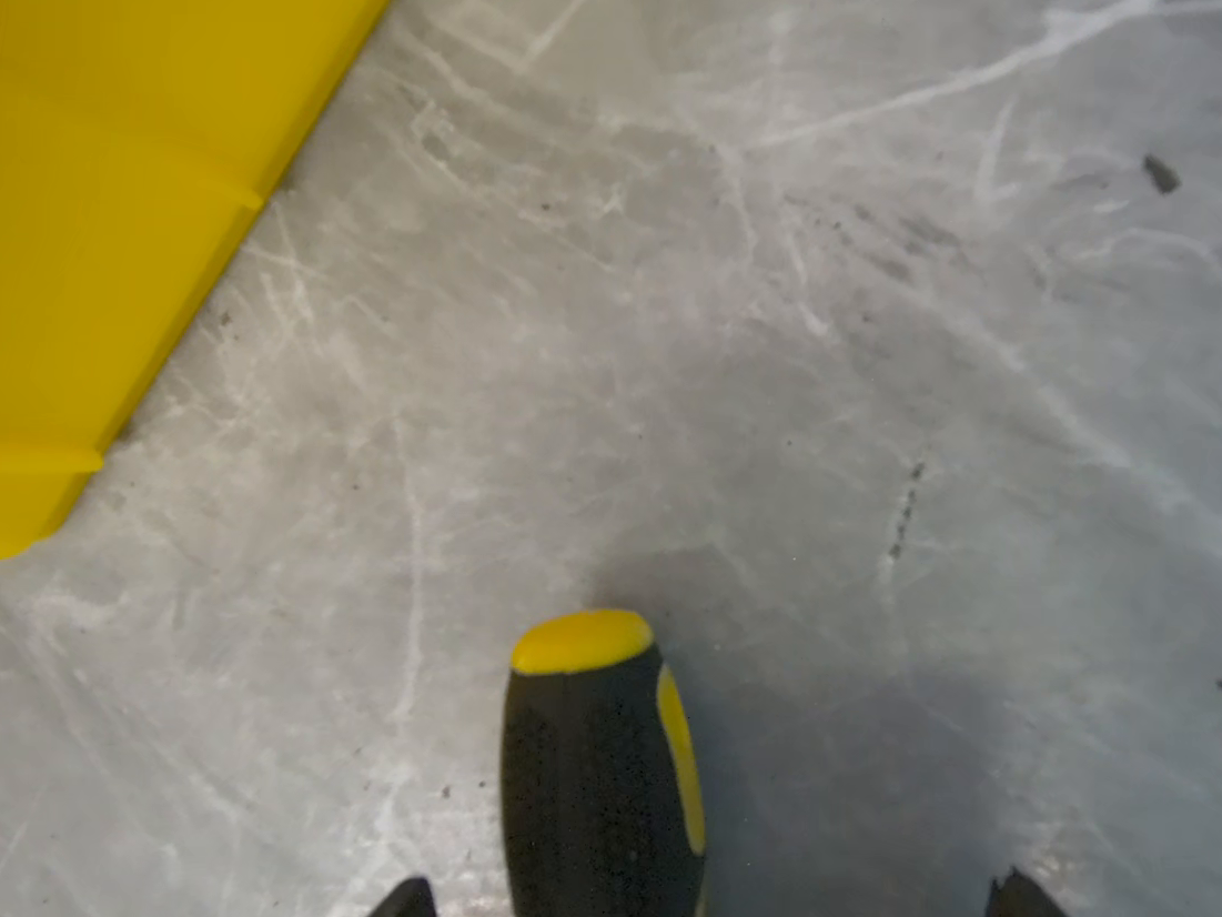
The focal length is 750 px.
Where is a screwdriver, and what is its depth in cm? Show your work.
Position in the image: (602, 790)
Edge pixels: (513, 905), (704, 888)
Size in the image = √((704 − 513)² + (905 − 888)²) = 192 px
True size ≈ 2.4 cm
Distance from the camera = focal length × true size / size in the image = 750 × 2.4 / 192 = 9.4 cm
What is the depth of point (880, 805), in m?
0.108
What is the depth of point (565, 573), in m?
0.110
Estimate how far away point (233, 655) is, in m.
0.115
